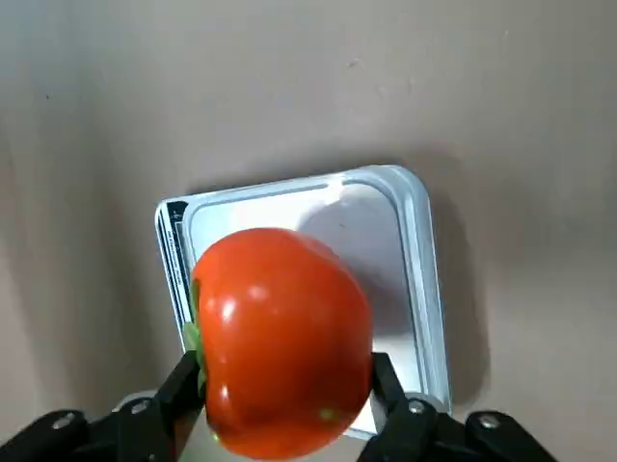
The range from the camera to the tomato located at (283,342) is 12.0 cm.
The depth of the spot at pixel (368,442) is 8.1 cm.
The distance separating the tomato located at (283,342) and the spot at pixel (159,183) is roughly 21.9 cm.
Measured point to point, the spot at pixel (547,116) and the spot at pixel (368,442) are 14.9 cm apart.
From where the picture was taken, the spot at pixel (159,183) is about 29.3 cm away.
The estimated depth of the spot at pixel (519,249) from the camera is 17.3 cm.
